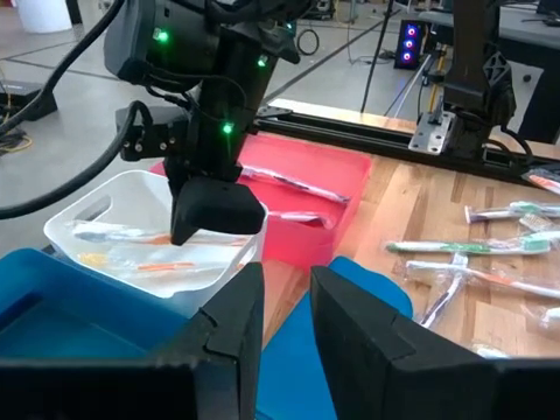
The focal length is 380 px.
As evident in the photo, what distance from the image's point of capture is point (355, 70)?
3.94m

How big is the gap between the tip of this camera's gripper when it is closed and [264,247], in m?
0.33

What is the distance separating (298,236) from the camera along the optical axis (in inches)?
16.25

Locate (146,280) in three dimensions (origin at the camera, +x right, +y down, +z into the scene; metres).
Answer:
(-0.142, 0.075, 0.391)

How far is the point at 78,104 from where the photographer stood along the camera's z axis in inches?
123.73

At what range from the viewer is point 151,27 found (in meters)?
0.24

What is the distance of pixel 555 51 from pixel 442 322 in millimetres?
675

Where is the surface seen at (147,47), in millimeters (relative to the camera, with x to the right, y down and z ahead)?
(-87, -107, 242)

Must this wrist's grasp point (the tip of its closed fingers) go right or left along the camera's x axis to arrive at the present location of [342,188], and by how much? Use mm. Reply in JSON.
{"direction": "right", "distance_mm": 87}

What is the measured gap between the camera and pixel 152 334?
1.019 feet

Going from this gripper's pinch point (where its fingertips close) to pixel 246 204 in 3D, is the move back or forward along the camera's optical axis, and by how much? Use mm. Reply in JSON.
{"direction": "forward", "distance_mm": 181}

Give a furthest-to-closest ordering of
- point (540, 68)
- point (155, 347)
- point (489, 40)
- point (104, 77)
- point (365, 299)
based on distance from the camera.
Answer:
point (104, 77), point (540, 68), point (489, 40), point (155, 347), point (365, 299)

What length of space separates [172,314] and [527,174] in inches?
21.79

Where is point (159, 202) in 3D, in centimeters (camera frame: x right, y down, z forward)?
(-14.4, -0.9, 44.1)

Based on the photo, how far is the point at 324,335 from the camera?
3.59 inches

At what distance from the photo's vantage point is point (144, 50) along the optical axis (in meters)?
0.24

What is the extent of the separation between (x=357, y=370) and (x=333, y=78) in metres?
3.90

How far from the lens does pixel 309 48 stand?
14.779 feet

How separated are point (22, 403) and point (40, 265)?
1.220 feet

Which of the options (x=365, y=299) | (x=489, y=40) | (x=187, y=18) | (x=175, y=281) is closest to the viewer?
(x=365, y=299)

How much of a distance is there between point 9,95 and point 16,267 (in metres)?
3.15

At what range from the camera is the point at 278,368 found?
0.33m

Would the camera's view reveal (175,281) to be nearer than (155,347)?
No

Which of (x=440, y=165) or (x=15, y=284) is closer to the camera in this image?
(x=15, y=284)

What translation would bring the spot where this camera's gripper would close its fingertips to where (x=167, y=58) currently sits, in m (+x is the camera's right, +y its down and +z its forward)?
(-0.079, -0.123, 0.142)

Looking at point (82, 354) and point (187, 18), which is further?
point (82, 354)

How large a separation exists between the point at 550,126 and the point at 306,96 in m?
2.65
